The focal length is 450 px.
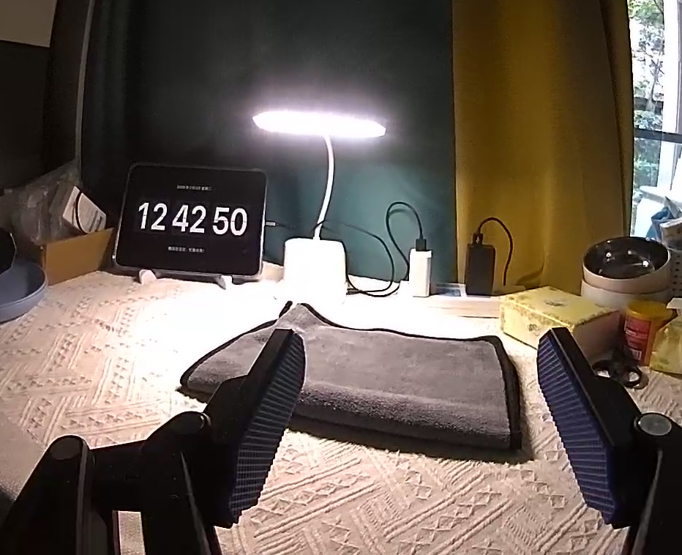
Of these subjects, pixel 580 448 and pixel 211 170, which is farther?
pixel 211 170

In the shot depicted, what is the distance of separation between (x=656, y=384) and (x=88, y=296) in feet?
2.37

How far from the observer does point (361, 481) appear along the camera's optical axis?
0.975 ft

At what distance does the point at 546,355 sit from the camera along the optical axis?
0.347 feet

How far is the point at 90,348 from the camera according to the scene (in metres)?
0.45

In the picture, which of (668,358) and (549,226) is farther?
(549,226)

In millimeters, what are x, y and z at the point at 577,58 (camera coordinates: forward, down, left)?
(491, -290, -312)

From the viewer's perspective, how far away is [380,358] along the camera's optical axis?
0.47 m

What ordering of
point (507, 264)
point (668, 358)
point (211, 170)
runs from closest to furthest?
1. point (668, 358)
2. point (507, 264)
3. point (211, 170)

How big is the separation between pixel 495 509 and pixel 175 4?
0.86 m

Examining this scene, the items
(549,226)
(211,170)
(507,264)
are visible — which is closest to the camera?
(549,226)

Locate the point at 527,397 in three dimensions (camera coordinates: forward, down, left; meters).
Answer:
(0.393, 0.119, -0.172)

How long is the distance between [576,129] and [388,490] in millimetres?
508

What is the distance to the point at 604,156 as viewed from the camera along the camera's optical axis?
532mm

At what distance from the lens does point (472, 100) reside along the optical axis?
595mm

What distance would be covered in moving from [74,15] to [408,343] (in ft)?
2.61

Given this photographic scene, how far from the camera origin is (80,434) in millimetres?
312

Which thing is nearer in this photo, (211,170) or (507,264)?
(507,264)

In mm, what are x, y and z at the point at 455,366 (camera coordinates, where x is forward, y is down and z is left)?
(442, 92, -113)

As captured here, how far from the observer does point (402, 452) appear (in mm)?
327

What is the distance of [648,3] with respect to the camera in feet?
5.60

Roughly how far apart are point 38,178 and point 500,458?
81.0 cm

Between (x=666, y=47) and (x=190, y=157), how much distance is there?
250.7 cm
